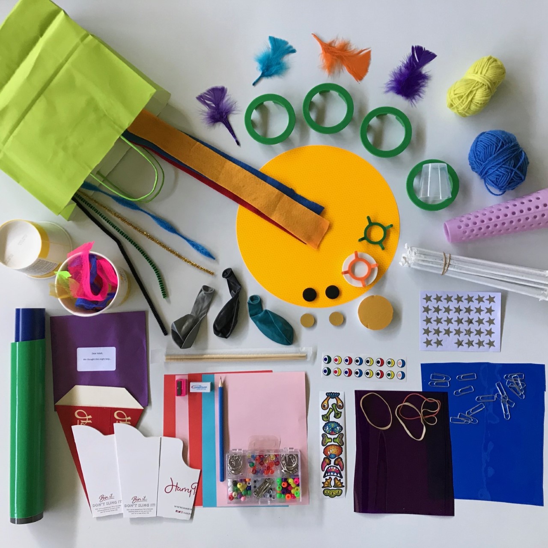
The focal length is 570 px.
Along the viewing direction, how far away is the green cardboard tube near 27,430? In centimeters, please. 88.2 cm
Estimate the actual length of the blue pencil. In centimeters, please. 15.9 cm
What's the depth to the white paper cup near 113,301? In centimeters, please. 84.6 cm
I'm wondering whether the white paper cup near 113,301 is less wide than 6 cm. No
What's the minimum gripper opening that fits around the green cardboard tube near 27,430? In centimeters, please. 5.1 cm
How broad is the white card with text near 137,470? In centimeters, please. 6.3 cm
Check whether the blue yarn ball near 498,160 measures more than 20 cm from side to side. No
What size is the green cardboard tube near 27,430 along its longest edge? In centimeters, please. 28.1 cm
